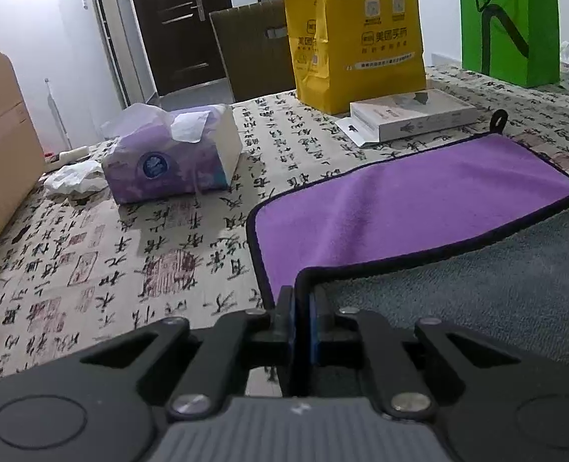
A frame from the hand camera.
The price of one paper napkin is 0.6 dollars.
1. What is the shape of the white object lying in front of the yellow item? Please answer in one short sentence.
It is a flat rectangular box.
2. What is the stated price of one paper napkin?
0.6 dollars
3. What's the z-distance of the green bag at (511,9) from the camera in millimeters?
435 millimetres
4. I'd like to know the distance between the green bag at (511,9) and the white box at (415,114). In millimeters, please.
305 millimetres
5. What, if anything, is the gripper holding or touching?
The dark edge of a folded cloth
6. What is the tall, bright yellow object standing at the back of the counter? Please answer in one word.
Bag
